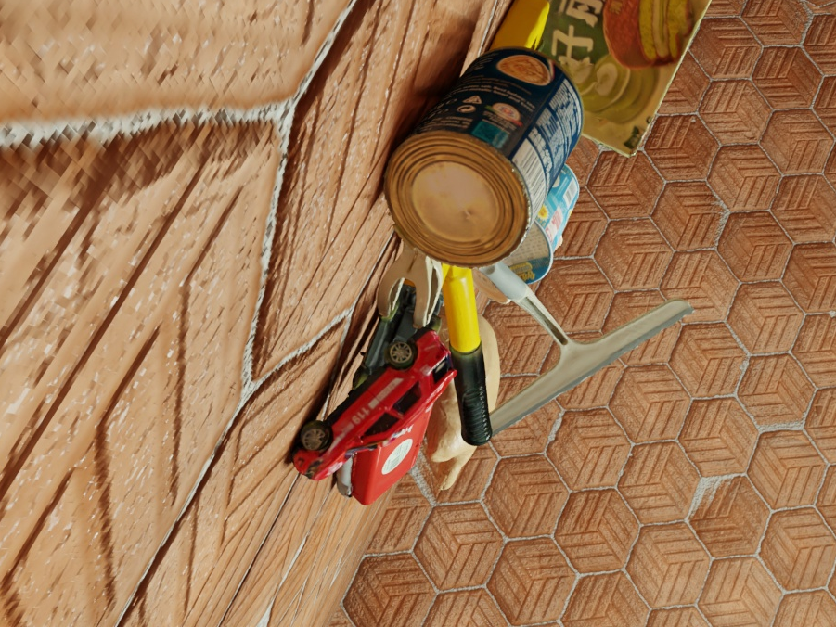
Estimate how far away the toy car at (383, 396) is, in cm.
53.5
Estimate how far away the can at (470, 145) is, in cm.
43.9
